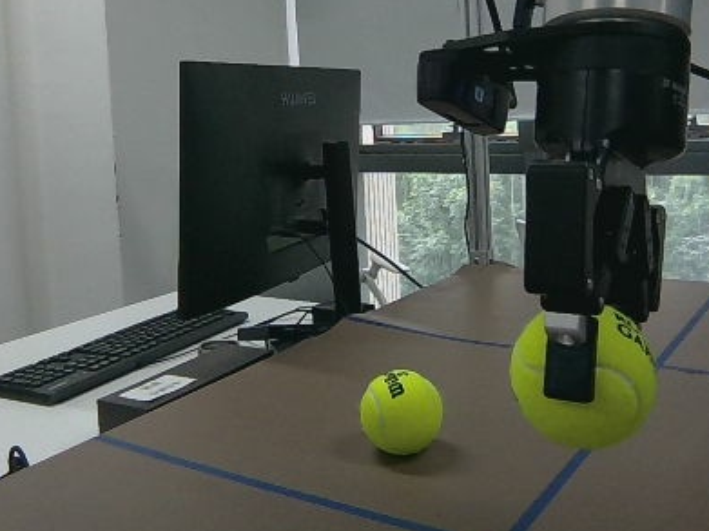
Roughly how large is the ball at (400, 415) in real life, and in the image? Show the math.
Physical size ~ 6.5 cm
Edges: (400, 370), (400, 453)
Apparent size = 453 - 370 = 83 px
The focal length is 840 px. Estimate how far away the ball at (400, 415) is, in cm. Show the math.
Distance = focal length * physical size / apparent size = 840 * 6.5 / 83 = 65.8 cm
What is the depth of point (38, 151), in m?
2.426
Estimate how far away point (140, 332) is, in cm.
140.0
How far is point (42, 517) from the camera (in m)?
0.614
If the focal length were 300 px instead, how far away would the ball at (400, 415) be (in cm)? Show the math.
Distance = focal length * physical size / apparent size = 300 * 6.5 / 83 = 23.5 cm
